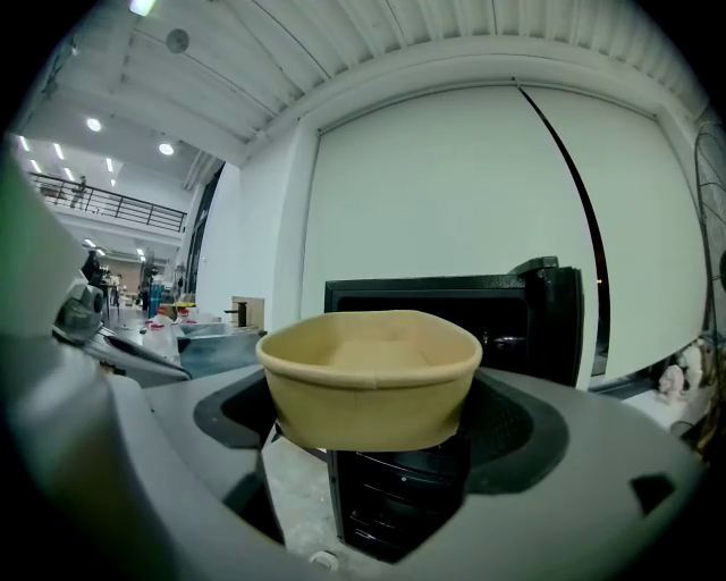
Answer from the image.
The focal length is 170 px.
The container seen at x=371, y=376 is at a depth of 0.061 m.
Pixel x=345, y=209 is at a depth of 1.069 m.
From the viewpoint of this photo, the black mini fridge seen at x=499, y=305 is 0.215 m away.
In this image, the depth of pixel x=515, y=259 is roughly 0.608 m.
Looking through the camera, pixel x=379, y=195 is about 0.958 m away.
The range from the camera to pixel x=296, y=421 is 0.074 m.
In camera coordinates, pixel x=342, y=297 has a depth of 0.330 m.
